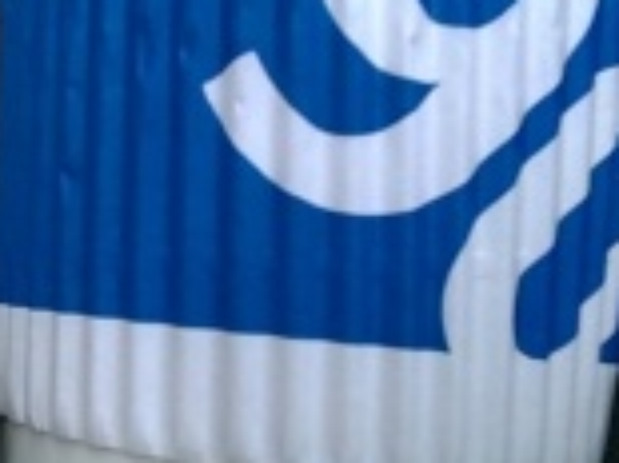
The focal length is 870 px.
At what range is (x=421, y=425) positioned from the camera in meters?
0.063

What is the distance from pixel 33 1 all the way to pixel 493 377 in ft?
0.143

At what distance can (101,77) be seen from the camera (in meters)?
0.060

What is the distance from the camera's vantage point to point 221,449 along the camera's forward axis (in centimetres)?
6.2

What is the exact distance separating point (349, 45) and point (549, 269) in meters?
0.022

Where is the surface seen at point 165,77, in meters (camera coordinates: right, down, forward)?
(-0.010, -0.011, 0.059)

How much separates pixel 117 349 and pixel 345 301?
0.017 meters

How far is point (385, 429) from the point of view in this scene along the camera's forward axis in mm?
63

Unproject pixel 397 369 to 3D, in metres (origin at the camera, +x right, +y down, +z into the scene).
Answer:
(0.006, 0.010, 0.062)

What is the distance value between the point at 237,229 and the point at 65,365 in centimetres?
1.7

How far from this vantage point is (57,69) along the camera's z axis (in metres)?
0.062

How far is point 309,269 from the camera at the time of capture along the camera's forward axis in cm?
6.1

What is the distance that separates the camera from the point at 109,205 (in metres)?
0.061

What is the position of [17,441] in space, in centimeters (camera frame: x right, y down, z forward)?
(-2.4, 1.8, 7.0)

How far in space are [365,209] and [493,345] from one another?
14mm

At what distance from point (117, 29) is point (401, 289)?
1.06 inches

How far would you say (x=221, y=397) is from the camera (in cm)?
6.2

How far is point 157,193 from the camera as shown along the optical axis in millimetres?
61
